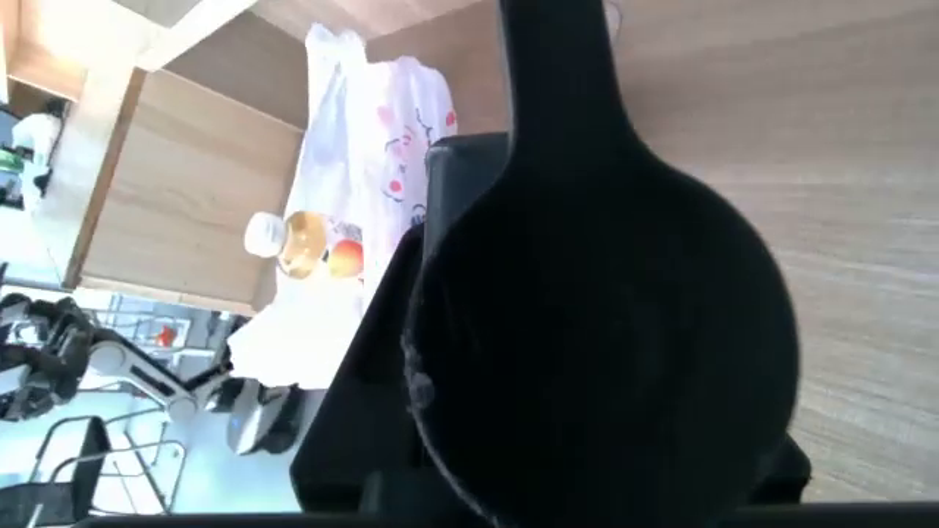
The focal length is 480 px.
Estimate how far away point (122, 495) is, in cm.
258.2
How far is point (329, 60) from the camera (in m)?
0.502
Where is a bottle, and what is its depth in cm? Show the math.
Location: (288, 239)
Opposite edges: (245, 244), (326, 244)
Apparent span = 326 - 245 = 81 px
True span ≈ 7.2 cm
Distance from the camera = focal length × true span / apparent span = 480 × 7.2 / 81 = 42.7 cm
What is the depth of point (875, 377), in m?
0.262
